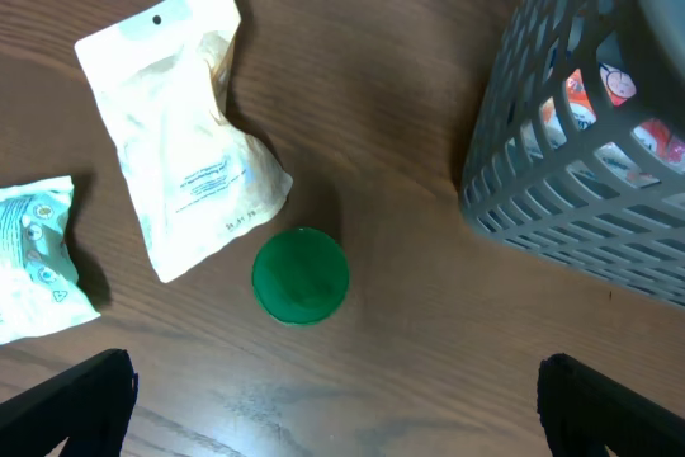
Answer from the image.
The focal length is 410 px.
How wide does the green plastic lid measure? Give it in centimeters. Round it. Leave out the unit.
6

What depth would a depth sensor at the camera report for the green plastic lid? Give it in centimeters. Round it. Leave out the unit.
27

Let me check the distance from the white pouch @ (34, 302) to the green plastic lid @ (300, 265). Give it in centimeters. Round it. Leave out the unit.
20

